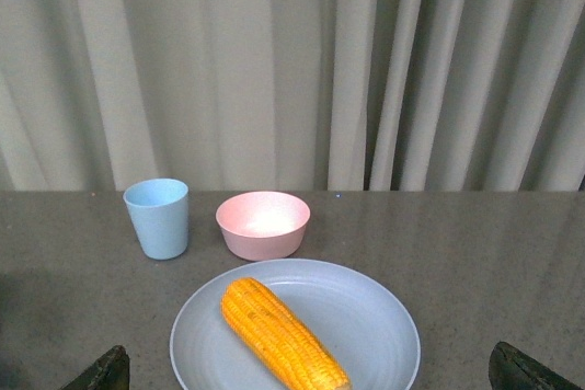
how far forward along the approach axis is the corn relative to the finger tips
22.9cm
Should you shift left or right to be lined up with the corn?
Left
